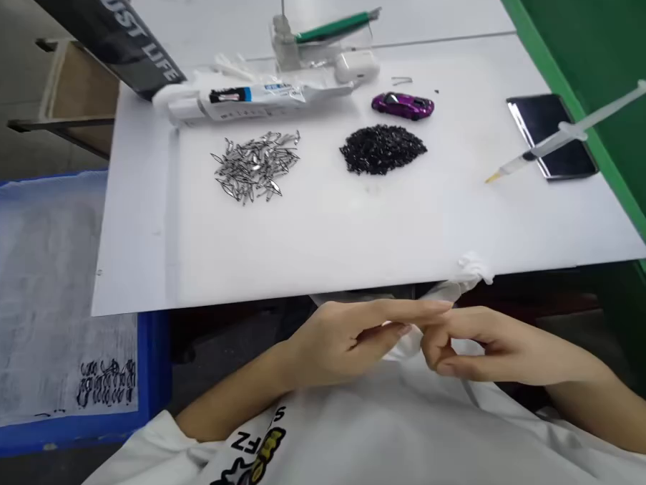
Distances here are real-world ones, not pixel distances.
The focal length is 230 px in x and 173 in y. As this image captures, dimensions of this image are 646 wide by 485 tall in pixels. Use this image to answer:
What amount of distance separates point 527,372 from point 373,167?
0.26m

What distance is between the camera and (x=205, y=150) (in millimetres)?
281

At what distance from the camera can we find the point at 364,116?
10.90 inches

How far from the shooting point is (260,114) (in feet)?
0.92

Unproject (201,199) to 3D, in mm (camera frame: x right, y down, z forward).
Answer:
(-136, -65, 264)

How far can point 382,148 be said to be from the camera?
0.807 ft

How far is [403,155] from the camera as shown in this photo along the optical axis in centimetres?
24.8

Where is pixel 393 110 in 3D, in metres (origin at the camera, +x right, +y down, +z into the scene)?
(0.086, -0.211, 0.266)

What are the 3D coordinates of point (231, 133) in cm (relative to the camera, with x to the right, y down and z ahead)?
(-11.2, -17.9, 28.5)

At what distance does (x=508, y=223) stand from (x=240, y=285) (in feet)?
0.95

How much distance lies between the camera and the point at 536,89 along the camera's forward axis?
11.34 inches

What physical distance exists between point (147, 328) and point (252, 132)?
41.0cm

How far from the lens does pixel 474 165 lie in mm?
247

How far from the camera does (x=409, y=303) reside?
13.9cm

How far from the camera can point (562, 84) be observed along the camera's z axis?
0.949 ft

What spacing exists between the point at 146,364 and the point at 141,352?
0.02 metres

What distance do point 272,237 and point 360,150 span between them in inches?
6.39

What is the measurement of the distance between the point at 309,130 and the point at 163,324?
1.539 ft
